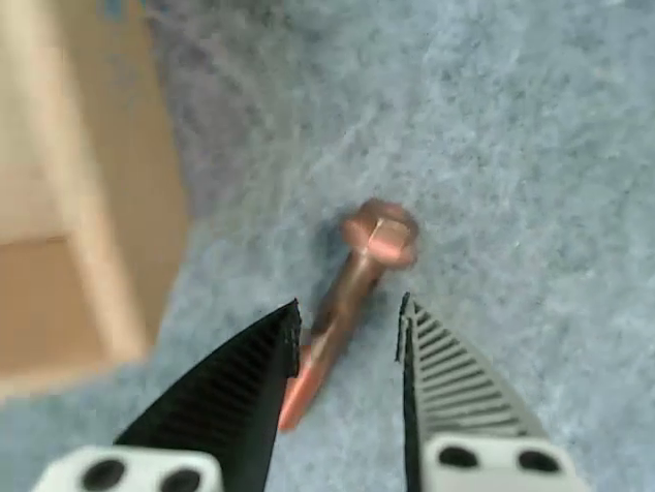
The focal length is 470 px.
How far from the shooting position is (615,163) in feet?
0.44

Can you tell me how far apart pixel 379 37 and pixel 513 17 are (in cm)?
3.4

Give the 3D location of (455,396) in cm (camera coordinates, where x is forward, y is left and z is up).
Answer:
(9.1, -2.5, -2.9)

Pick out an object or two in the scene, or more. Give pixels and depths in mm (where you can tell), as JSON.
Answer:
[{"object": "box", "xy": [90, 204]}, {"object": "bolt", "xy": [354, 276], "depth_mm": 132}]

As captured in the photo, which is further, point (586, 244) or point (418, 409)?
point (586, 244)

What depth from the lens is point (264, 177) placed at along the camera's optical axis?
4.83 inches

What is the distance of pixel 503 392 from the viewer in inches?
3.58

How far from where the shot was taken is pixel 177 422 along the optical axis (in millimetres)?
87

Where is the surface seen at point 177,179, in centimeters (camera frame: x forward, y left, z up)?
(11.6, 3.7, 1.7)

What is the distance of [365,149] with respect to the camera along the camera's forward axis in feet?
0.40

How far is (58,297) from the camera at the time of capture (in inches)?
3.74

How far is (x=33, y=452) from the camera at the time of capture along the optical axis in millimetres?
148

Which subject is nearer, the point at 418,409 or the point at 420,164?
the point at 418,409

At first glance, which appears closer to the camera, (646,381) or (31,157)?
(31,157)

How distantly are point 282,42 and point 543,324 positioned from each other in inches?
4.62

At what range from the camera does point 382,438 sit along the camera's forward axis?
0.540 ft

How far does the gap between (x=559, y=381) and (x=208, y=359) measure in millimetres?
125
